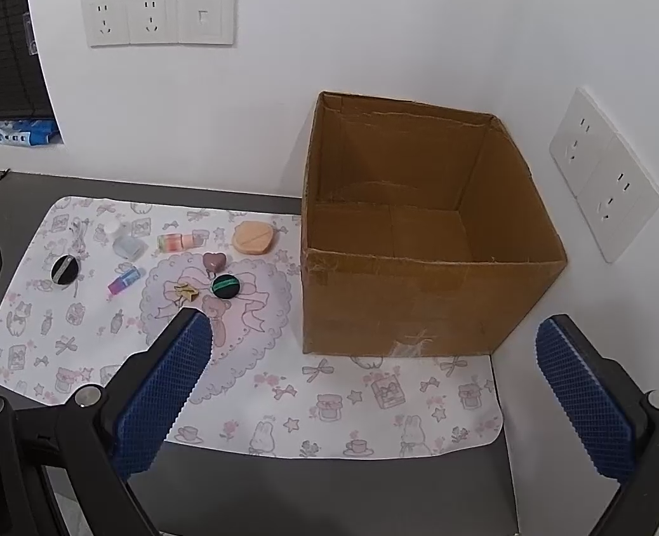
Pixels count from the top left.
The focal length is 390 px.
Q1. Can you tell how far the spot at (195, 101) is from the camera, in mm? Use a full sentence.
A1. The camera sees the spot at (195, 101) at a depth of 538 mm.

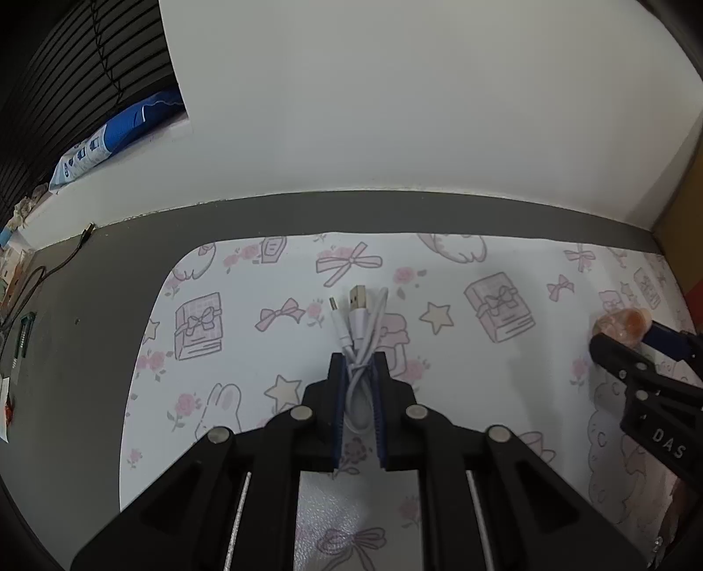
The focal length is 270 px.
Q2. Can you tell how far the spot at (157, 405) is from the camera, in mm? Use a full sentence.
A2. The camera sees the spot at (157, 405) at a depth of 115 mm.

